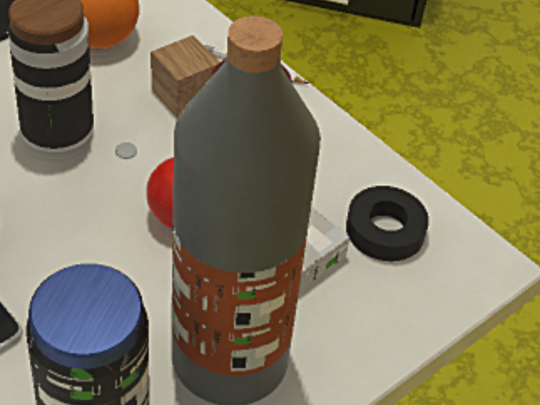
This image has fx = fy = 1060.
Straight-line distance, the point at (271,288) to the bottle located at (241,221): 0.074 m.
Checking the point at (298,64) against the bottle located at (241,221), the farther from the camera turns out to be the point at (298,64).
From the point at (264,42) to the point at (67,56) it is 0.322 m.
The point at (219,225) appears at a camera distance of 0.637 m.
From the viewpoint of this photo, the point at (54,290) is 0.673 m away.
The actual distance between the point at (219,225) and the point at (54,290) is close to 0.120 m.
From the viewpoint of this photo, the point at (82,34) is 0.857 m away.
